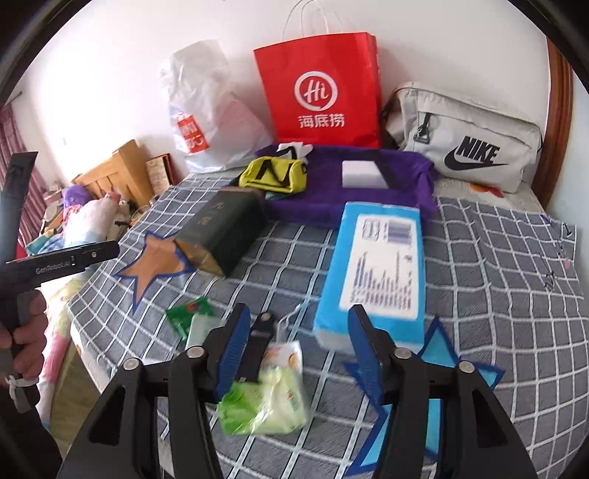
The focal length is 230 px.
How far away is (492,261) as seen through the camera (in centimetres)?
22.1

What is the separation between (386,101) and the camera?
39.2 cm

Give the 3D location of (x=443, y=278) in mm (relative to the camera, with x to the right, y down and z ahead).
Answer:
(170, 33, 228)

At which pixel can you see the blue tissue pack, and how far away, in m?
[376,265], 0.191 m

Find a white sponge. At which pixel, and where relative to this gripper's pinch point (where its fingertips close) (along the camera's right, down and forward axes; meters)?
(363, 174), offset (0.103, -0.162, 0.217)

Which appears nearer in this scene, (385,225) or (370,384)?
(370,384)

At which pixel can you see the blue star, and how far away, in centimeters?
(442, 354), 17.2 centimeters

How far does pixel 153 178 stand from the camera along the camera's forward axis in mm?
813

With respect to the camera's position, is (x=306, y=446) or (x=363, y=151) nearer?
(x=306, y=446)

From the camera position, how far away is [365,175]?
1.131 feet

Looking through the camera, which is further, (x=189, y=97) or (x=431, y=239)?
(x=189, y=97)

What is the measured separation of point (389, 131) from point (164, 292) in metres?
0.495

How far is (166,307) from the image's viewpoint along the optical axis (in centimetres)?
26.6

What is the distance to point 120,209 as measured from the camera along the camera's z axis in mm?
929

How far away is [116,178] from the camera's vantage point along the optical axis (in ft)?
2.719

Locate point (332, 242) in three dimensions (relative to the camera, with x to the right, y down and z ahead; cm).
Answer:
(4.5, -1.1, 29.7)

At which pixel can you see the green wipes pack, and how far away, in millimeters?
(272, 398), 152 millimeters

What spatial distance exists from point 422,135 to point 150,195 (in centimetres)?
104.7

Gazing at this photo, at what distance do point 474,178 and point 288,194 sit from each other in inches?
14.42

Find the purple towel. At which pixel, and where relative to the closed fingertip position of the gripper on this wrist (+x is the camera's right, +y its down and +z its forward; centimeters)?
(331, 191), offset (5.4, -13.6, 23.9)

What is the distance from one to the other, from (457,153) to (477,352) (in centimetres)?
34.0

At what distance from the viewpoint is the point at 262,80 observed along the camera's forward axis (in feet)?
1.212
